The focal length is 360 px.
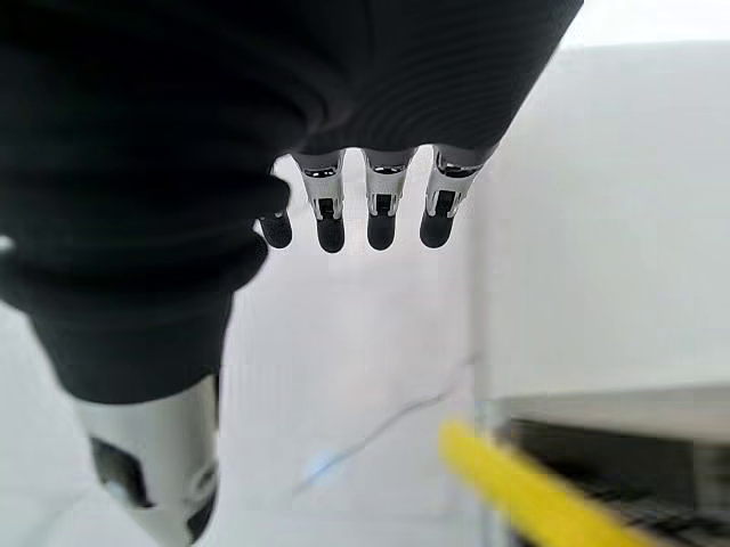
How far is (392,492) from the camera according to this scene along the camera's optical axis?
54.7cm

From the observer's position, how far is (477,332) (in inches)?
22.82

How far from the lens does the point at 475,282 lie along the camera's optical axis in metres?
0.598

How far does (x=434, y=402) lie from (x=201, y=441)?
0.540m

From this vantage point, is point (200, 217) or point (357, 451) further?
point (357, 451)

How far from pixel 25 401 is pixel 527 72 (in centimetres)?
91.4

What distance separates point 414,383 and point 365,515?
0.211 m

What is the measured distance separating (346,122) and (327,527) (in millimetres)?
613

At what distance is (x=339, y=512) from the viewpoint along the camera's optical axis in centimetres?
55.1

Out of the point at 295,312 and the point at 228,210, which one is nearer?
the point at 228,210

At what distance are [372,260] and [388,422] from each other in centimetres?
27.2

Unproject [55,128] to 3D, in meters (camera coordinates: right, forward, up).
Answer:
(-0.031, 0.038, 0.017)

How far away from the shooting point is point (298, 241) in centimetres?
66.4

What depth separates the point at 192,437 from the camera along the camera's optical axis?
0.071 metres

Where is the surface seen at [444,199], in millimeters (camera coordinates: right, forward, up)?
(46, 167, 43)

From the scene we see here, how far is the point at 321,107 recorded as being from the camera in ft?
0.225

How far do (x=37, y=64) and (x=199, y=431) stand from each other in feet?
0.208

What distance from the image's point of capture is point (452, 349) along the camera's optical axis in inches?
22.82

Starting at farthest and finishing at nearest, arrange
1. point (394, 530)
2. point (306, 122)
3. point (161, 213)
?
point (394, 530) > point (306, 122) > point (161, 213)

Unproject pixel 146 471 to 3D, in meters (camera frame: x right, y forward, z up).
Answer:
(-0.037, 0.067, -0.034)

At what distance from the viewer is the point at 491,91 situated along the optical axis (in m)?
0.080

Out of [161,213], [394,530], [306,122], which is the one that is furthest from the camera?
[394,530]

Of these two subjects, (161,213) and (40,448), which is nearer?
(161,213)
